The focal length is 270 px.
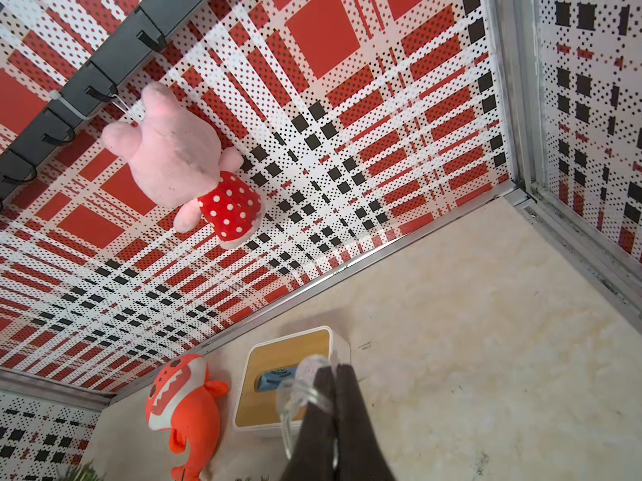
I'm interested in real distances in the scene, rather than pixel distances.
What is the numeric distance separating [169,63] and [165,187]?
14.5 centimetres

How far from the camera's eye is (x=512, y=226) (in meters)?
0.409

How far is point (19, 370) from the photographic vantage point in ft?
2.330

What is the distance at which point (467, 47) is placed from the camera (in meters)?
0.351

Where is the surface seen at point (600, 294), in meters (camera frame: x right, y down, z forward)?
(0.331, 0.060, 0.305)

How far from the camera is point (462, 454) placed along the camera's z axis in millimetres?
299

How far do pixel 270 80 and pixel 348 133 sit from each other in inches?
5.32

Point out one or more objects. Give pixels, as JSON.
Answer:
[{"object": "string light", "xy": [301, 391]}]

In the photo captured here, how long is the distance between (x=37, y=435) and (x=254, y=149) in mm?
891

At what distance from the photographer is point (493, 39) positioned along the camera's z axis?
342mm

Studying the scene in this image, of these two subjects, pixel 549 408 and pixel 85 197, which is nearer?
pixel 549 408

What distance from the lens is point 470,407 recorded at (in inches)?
12.51

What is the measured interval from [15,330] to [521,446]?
94.1cm

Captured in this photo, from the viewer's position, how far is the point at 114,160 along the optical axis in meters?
0.412

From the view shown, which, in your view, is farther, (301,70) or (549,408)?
(301,70)

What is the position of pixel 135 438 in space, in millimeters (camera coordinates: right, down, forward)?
(-423, 421, 639)

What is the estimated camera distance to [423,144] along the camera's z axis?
0.442 meters

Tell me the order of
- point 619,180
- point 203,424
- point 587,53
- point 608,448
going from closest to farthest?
point 608,448
point 587,53
point 619,180
point 203,424
